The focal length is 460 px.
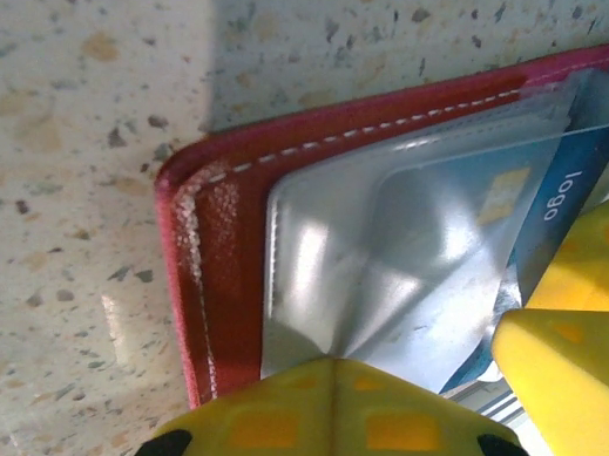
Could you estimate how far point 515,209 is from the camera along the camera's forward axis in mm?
87

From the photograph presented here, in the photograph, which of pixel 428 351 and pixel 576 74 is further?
pixel 428 351

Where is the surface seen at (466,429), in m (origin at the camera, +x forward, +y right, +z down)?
(0.063, 0.023, 0.028)

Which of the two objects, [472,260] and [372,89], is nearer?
[372,89]

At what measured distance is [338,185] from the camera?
0.065 metres

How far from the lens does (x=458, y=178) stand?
0.246 feet

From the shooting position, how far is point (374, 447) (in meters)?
0.071

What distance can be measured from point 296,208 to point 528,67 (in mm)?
47

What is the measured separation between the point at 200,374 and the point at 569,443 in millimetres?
75

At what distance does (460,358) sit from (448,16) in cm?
9.1

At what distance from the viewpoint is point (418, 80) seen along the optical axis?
67mm

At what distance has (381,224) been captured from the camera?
0.074m

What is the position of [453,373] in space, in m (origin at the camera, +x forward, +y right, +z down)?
(0.127, 0.042, 0.041)

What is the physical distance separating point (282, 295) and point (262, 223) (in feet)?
0.050

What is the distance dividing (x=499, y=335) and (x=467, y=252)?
2.6 centimetres

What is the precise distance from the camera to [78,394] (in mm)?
72

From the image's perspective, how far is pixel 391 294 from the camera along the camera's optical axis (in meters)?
0.088

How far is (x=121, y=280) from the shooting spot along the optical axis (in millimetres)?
62

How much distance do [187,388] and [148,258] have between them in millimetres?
34

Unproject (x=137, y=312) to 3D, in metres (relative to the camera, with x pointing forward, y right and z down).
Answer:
(0.068, -0.024, 0.012)

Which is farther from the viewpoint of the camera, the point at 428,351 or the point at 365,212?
the point at 428,351
